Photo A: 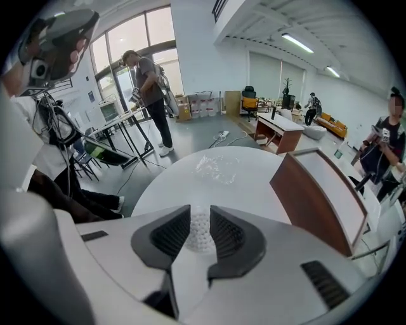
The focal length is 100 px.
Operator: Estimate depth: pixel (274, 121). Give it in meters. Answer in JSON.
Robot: {"result_m": 1.06}
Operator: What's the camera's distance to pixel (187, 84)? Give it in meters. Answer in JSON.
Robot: {"result_m": 2.81}
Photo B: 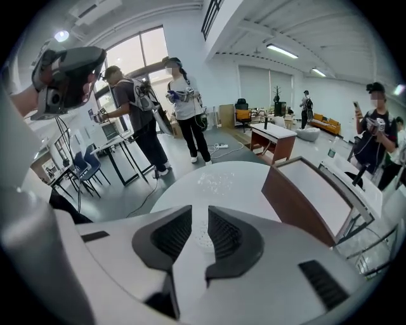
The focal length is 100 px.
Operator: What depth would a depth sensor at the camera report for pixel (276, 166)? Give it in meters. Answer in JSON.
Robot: {"result_m": 0.20}
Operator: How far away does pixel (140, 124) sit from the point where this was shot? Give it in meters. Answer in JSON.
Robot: {"result_m": 1.00}
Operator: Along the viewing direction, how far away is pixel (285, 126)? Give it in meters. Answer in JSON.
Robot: {"result_m": 2.40}
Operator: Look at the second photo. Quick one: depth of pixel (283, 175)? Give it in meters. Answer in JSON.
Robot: {"result_m": 0.17}
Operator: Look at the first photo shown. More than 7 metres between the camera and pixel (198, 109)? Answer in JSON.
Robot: {"result": false}
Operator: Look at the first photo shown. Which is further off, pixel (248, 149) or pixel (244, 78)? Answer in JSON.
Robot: {"result": "pixel (244, 78)"}
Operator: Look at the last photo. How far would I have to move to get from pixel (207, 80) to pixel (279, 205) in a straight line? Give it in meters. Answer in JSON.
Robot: {"result_m": 4.03}
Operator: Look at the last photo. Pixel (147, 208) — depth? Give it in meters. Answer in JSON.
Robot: {"result_m": 1.04}
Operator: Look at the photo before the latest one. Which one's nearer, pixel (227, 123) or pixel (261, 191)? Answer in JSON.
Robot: {"result": "pixel (261, 191)"}
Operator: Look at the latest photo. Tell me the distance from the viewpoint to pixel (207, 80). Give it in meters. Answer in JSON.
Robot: {"result_m": 2.89}
